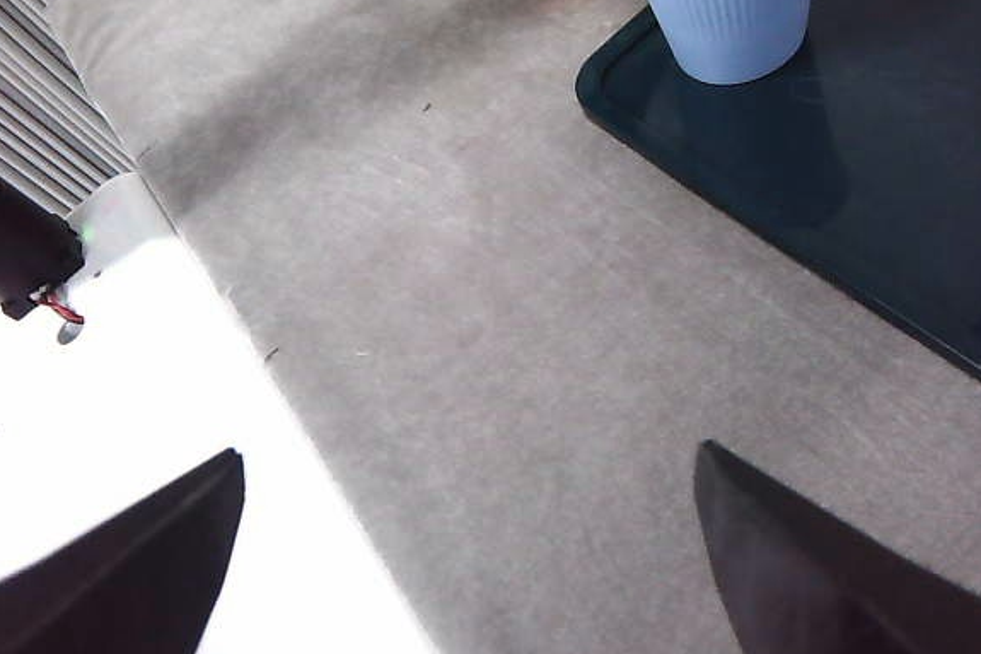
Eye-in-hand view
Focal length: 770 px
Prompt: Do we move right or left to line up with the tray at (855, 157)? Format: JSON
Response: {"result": "right"}

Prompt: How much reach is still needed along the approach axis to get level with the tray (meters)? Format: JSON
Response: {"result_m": 0.193}

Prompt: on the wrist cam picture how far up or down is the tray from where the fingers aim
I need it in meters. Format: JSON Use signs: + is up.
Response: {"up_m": 0.009}

